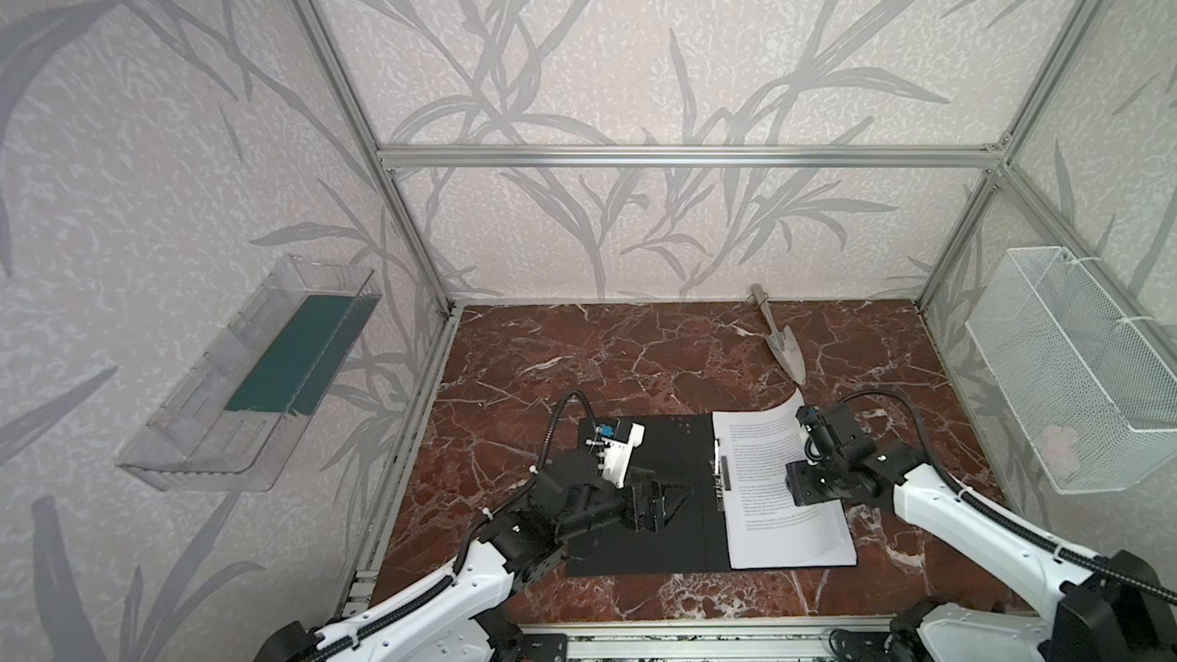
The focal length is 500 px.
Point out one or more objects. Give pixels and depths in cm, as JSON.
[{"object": "black folder", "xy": [694, 539], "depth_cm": 87.1}, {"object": "pink object in basket", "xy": [1059, 446], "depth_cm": 74.9}, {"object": "metal garden trowel", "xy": [783, 342], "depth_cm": 115.3}, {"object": "metal lever clip mechanism", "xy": [722, 482], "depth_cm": 92.3}, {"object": "white wire mesh basket", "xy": [1077, 405], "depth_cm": 80.5}]
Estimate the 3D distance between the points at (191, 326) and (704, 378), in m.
0.829
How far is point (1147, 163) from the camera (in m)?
0.716
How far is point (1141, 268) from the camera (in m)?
0.725
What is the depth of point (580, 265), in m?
1.197
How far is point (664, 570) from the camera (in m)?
0.839
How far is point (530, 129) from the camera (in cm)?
94.1
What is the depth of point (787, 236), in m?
1.148
